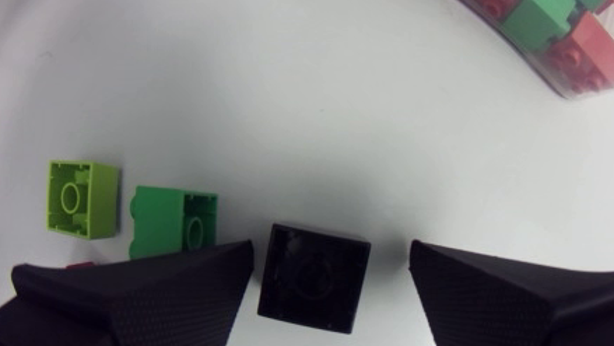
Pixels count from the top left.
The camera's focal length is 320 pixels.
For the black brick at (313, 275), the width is 3.1 cm.
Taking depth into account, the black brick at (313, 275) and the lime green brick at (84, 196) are 10.2 cm apart.
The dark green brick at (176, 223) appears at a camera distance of 8.9 cm.
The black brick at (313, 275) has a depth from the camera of 9.7 cm.
